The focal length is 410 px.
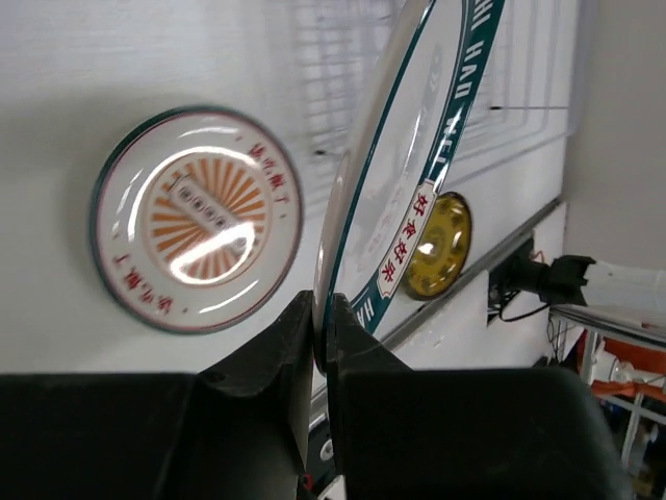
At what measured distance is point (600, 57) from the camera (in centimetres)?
80.9

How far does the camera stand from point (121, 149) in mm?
271

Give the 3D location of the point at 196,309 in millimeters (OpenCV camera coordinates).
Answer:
(-116, 45, 337)

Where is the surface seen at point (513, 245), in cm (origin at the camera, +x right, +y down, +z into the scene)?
(34.3, -2.0, 78.3)

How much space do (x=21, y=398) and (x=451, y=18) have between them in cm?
16.4

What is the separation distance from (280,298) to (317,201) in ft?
0.341

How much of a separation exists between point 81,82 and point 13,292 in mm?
137

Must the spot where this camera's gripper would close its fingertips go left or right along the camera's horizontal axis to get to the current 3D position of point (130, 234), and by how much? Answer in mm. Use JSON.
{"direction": "left", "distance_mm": 139}

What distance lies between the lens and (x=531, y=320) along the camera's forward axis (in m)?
0.973

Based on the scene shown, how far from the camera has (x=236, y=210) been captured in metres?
0.340

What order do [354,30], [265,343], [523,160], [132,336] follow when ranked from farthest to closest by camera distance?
[523,160], [354,30], [132,336], [265,343]

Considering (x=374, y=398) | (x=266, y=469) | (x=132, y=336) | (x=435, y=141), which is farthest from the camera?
(x=132, y=336)

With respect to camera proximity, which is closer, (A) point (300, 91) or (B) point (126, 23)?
(B) point (126, 23)

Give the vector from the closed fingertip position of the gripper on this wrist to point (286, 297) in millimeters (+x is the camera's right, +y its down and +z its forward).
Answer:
(-44, 26, 262)

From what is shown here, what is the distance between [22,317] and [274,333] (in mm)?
242

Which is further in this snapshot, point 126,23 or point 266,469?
point 126,23

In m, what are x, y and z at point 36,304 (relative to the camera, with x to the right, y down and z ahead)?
(-0.193, 0.031, 0.260)

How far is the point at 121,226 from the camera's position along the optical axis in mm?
281

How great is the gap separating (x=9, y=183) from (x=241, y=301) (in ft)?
0.600

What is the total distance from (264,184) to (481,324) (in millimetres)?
564

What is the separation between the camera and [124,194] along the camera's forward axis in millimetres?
277

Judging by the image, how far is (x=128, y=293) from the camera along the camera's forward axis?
0.296m

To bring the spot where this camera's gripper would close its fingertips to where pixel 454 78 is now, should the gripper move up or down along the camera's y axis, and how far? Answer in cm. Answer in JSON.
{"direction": "up", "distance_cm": 9.2}

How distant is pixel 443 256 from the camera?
581mm

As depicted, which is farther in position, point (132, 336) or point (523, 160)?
point (523, 160)

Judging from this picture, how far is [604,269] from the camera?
2.218 feet

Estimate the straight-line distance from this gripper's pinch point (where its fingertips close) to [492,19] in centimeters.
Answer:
12.8
